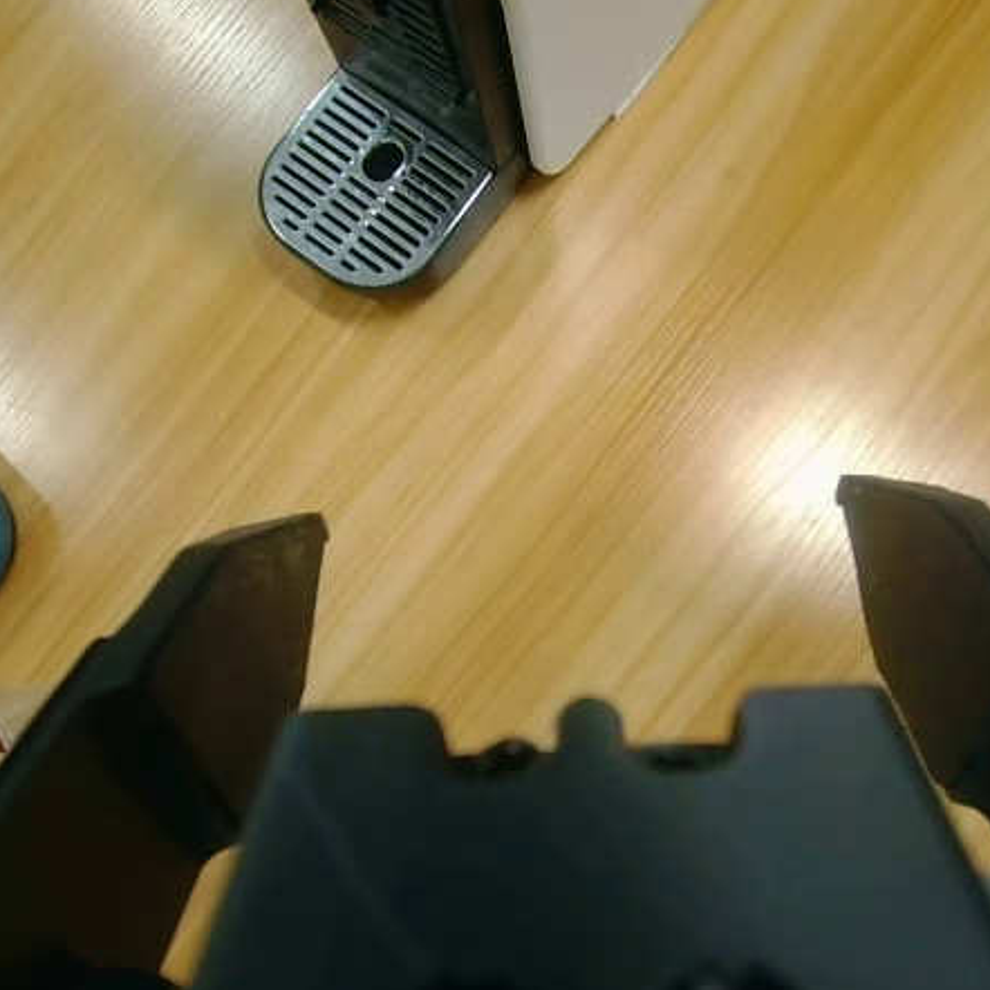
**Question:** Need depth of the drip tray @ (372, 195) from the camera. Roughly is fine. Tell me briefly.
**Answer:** Somewhere near 275 mm.

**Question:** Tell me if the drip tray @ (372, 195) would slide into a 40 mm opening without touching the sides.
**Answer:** no

